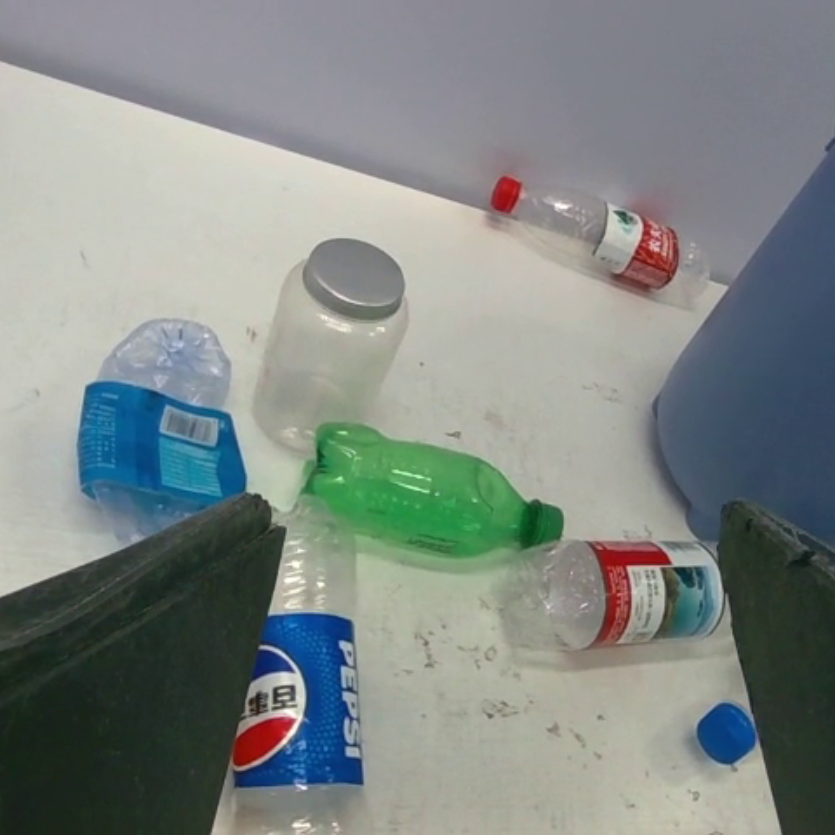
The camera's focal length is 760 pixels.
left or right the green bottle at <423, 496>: left
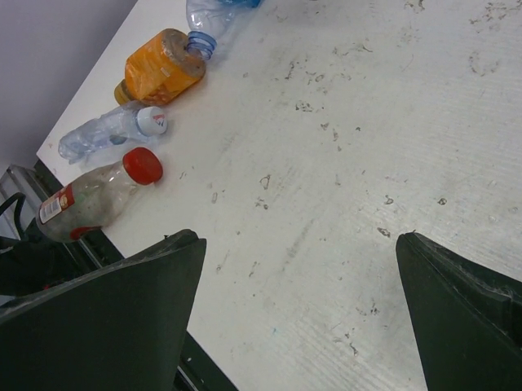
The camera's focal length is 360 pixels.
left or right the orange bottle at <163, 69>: left
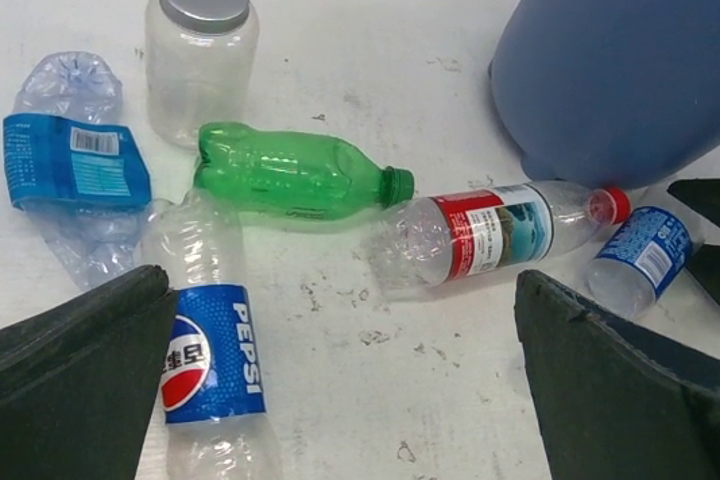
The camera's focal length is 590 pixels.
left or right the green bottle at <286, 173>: left
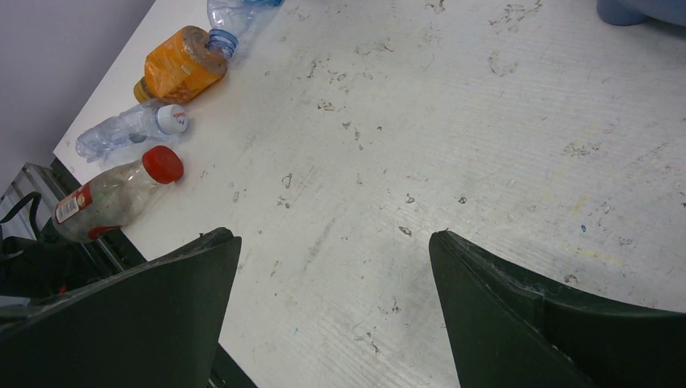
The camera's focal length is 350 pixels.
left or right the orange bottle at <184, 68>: left
